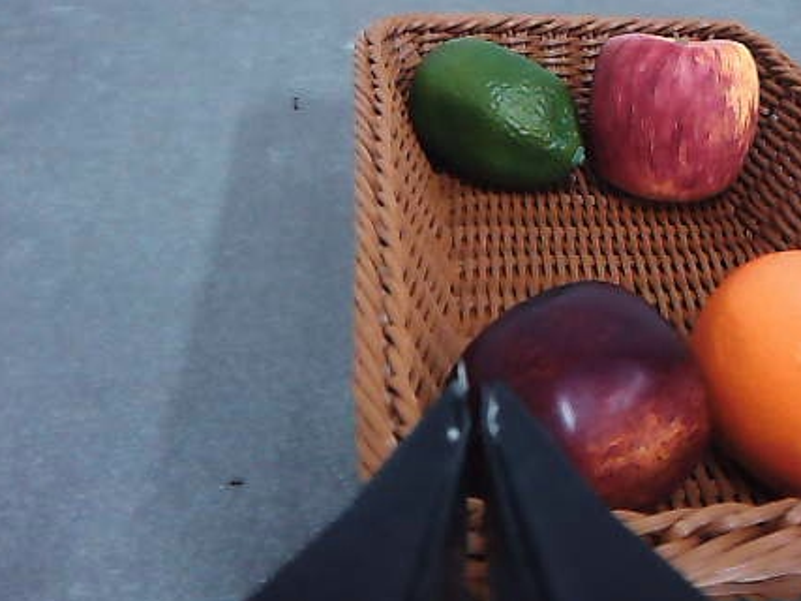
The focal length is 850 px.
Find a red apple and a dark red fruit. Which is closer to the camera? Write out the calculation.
Red apple: at (670, 115), depth ≈ 33.5 cm
Dark red fruit: at (601, 385), depth ≈ 20.0 cm
Depths: 20.0 < 33.5
Answer: dark red fruit
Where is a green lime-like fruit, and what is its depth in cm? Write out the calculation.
Location: (496, 111)
Edge pixels: (412, 82), (583, 154)
Span in the image = √((583 - 412)² + (154 - 82)²) = 186 px
Physical span ≈ 7.9 cm
Distance = focal length · physical span / span in the image = 850 · 7.9 / 186 = 36.1 cm
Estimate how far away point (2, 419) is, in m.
0.267
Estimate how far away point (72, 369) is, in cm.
28.7
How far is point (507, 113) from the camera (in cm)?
34.7
